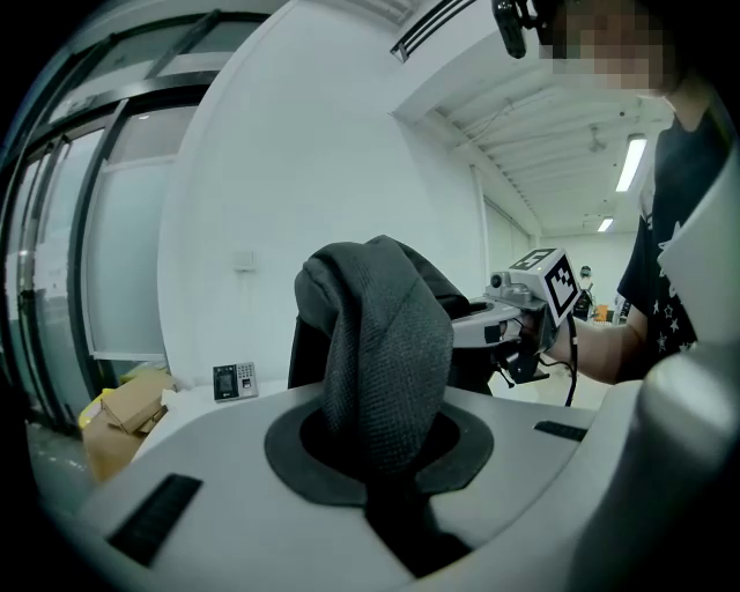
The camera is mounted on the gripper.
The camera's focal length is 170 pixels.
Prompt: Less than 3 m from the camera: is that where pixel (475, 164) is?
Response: yes

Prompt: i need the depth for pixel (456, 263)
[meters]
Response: 1.367 m or so.

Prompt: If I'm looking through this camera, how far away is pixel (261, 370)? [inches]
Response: Close to 25.8 in.

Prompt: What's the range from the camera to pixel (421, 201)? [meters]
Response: Roughly 1.129 m from the viewpoint.

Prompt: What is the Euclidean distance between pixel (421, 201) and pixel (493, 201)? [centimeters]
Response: It's about 196.5 cm.

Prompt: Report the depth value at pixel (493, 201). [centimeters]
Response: It's about 216.4 cm away.

